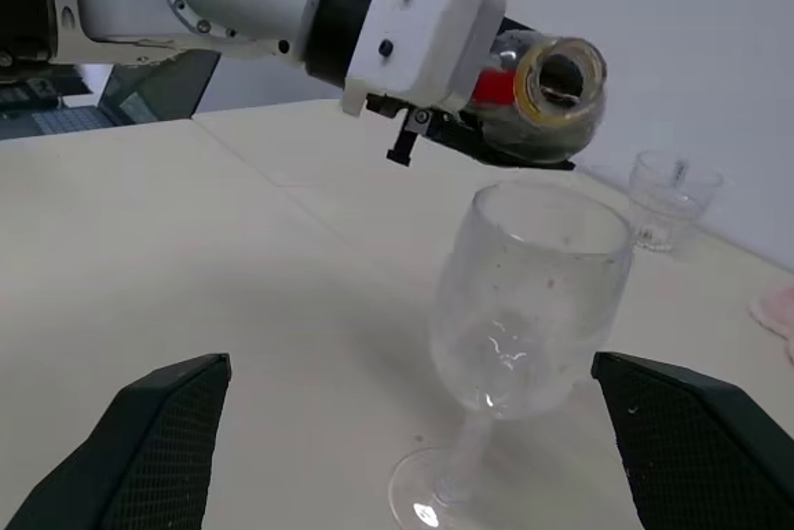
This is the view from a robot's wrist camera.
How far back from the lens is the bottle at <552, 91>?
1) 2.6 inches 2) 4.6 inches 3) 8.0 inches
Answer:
3) 8.0 inches
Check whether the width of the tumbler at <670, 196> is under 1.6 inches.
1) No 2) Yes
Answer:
1) No
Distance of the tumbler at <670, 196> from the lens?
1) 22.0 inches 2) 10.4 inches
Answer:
1) 22.0 inches
